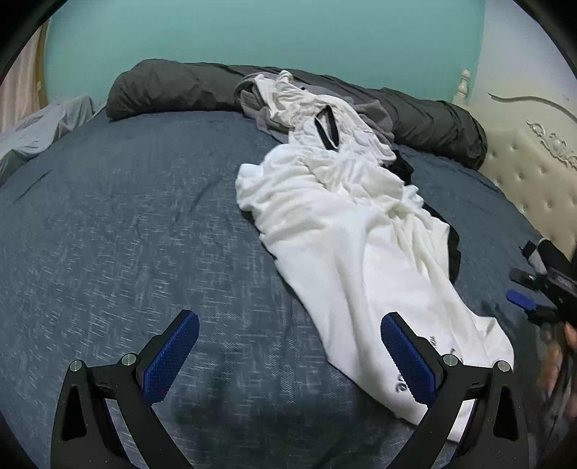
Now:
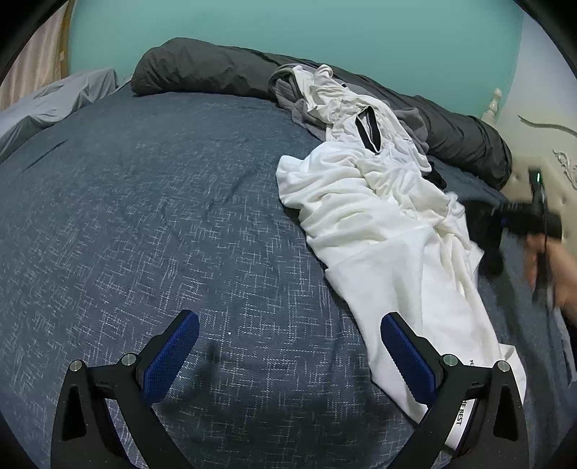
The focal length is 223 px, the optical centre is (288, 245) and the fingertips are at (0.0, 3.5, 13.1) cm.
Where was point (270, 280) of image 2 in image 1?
[226, 275]
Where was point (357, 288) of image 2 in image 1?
[302, 273]
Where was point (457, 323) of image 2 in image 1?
[412, 300]
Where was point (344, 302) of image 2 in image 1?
[292, 289]
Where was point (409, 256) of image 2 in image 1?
[348, 239]
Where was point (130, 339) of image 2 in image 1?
[113, 335]
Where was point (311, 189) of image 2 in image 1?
[261, 191]
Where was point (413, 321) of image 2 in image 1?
[356, 298]
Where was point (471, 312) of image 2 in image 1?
[432, 288]
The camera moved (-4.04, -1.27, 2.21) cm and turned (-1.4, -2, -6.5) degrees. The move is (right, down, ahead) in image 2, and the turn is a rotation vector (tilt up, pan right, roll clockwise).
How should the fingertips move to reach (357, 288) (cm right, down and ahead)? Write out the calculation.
In image 1: (302, 273)
Lens distortion: too large to triangulate
Depth ≈ 17.5 cm
Right of the camera ≈ 5.7 cm
Down from the camera ≈ 3.5 cm
From the fingertips = (right, down, depth) - fingertips = (5.7, 3.5, 17.5) - (0.0, 3.5, 13.1) = (5.7, 0.0, 4.4) cm
If I closed now, would that point be between the fingertips? no
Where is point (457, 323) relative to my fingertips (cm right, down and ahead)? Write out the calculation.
In image 1: (412, 300)
Lens distortion: too large to triangulate
Depth ≈ 14.2 cm
Right of the camera ≈ 14.4 cm
Down from the camera ≈ 6.8 cm
From the fingertips = (right, down, depth) - fingertips = (14.4, 6.8, 14.2) - (0.0, 3.5, 13.1) = (14.4, 3.3, 1.1) cm
If I closed now, would that point be between the fingertips? no
